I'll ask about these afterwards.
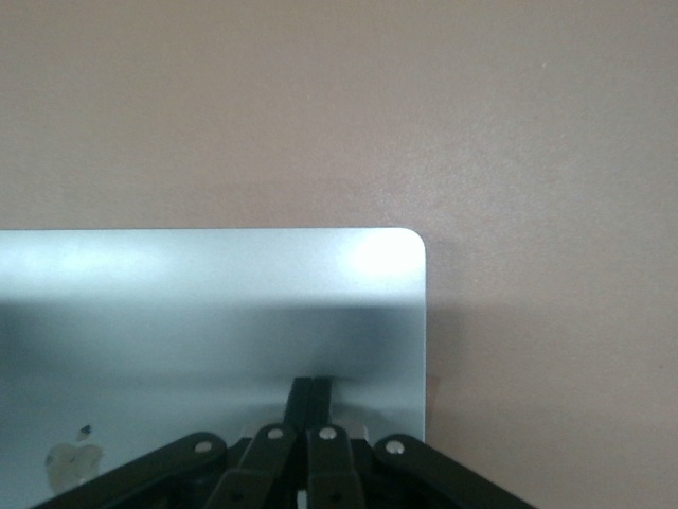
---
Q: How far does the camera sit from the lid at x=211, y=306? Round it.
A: I'd say 18 centimetres.
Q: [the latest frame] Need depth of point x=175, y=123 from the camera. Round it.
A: Its depth is about 19 centimetres.
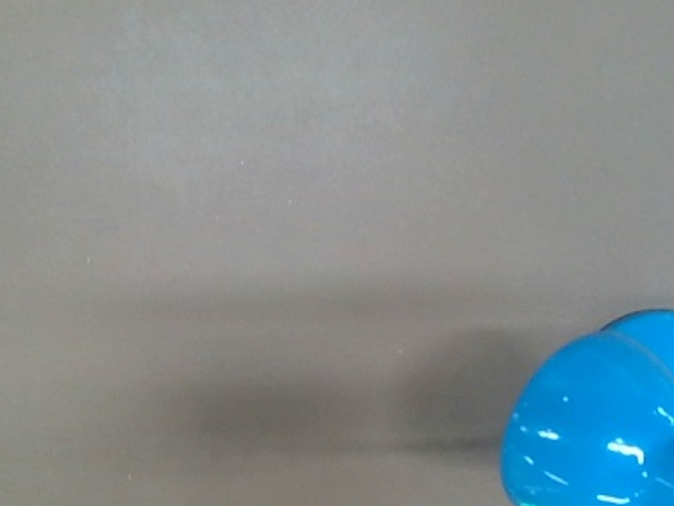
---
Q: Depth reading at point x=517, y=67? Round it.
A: Estimated at 56 centimetres.
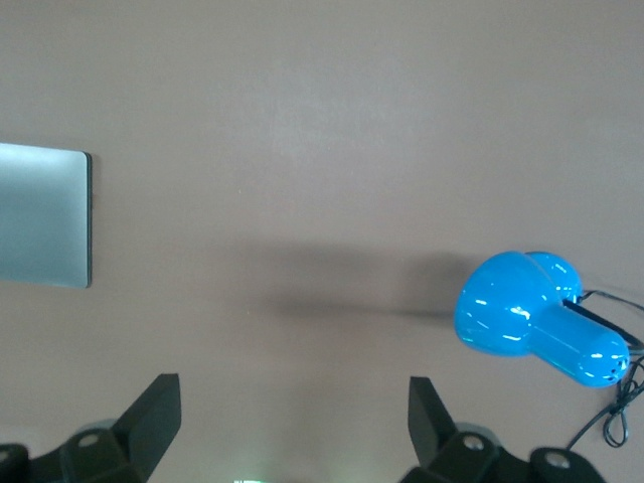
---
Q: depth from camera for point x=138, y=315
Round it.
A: Approximately 62 centimetres.
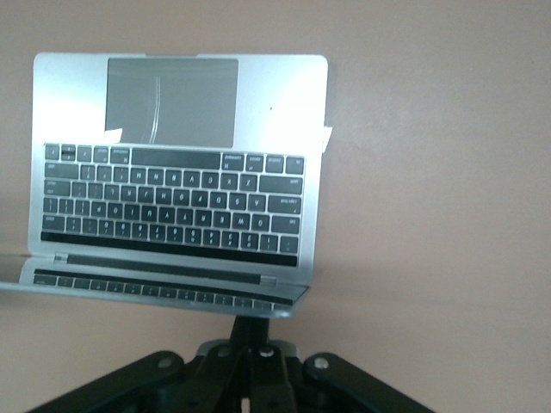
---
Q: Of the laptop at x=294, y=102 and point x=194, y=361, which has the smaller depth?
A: It's point x=194, y=361.
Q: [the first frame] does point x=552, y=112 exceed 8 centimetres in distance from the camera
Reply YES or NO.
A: YES
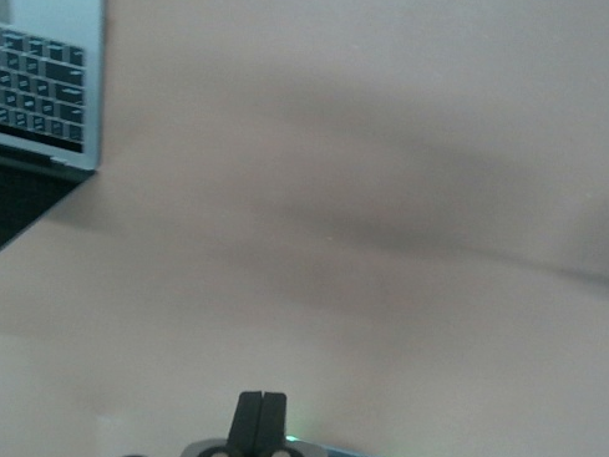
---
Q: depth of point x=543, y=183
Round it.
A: About 47 centimetres from the camera.
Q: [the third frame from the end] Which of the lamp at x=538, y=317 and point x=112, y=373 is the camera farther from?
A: Farther: point x=112, y=373
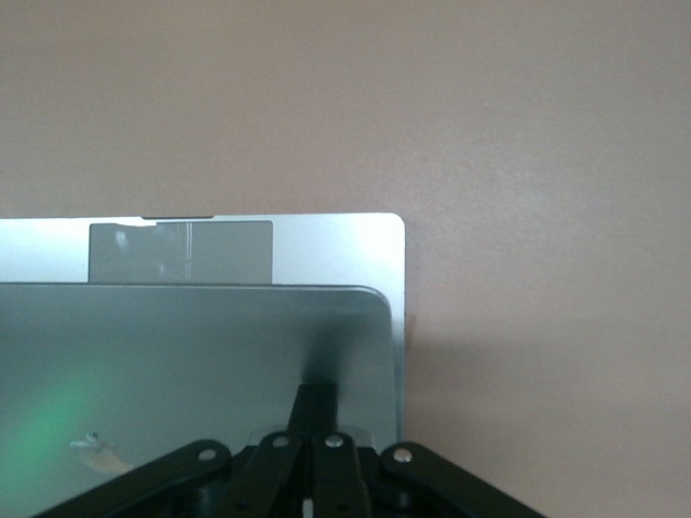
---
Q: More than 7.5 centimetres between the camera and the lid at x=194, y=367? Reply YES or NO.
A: YES
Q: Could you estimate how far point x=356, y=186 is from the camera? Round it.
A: About 27 centimetres from the camera.
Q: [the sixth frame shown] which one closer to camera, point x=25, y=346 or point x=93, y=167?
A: The closer one is point x=25, y=346.
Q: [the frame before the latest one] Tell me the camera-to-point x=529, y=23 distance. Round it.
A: About 41 centimetres.
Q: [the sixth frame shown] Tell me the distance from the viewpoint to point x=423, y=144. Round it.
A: It's roughly 26 centimetres from the lens.
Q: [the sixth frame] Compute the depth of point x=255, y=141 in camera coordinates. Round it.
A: About 28 centimetres from the camera.
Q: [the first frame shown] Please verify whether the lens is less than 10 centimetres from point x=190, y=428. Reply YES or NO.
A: NO
